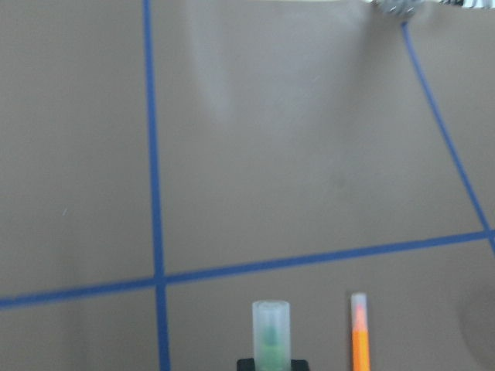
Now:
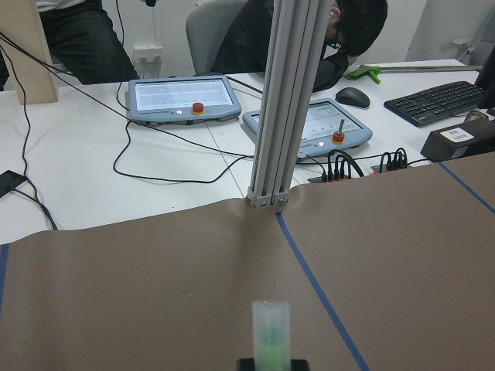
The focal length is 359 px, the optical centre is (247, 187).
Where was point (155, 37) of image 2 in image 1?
out of view
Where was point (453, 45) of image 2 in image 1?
out of view
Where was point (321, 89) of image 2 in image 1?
out of view
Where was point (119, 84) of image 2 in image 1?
out of view
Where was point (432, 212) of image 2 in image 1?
out of view
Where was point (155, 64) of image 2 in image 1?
out of view
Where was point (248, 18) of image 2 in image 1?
out of view
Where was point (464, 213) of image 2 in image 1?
out of view
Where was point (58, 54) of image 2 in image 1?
out of view
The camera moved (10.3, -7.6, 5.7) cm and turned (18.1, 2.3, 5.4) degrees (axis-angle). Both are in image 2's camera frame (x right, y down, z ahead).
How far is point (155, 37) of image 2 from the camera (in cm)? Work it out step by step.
In image 1: out of view, so can't triangulate
Depth ~ 220.5 cm
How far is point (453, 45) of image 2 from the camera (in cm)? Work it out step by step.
In image 1: out of view, so can't triangulate
Depth ~ 223.6 cm
